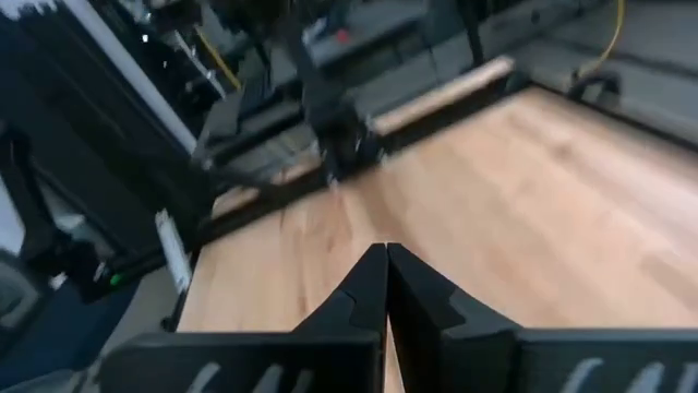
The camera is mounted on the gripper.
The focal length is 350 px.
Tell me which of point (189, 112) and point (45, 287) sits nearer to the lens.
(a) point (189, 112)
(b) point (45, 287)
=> b
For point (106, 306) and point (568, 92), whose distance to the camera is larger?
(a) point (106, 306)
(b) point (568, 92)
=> a
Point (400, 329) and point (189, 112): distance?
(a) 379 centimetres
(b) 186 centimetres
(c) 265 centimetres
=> a
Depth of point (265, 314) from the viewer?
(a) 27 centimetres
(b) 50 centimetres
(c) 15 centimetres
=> b
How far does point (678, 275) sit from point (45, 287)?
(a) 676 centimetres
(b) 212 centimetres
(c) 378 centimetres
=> b
